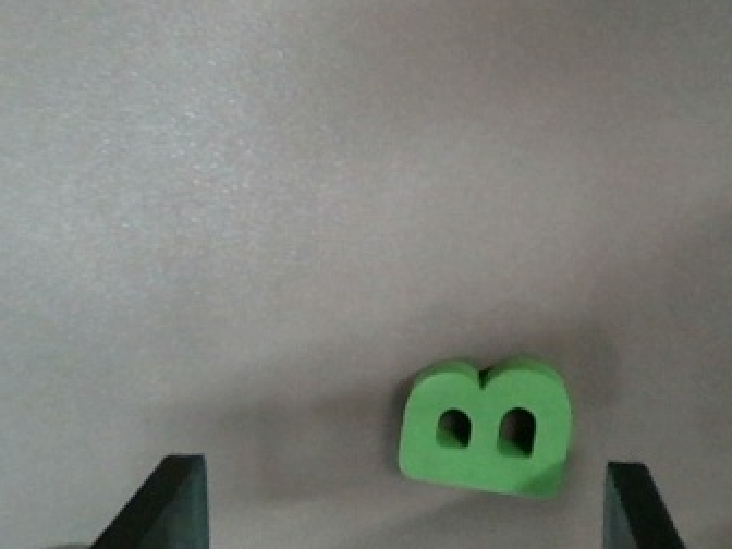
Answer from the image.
planar gripper move to the green letter at column 454, row 443: Right: 1.0 cm / up: 1.6 cm
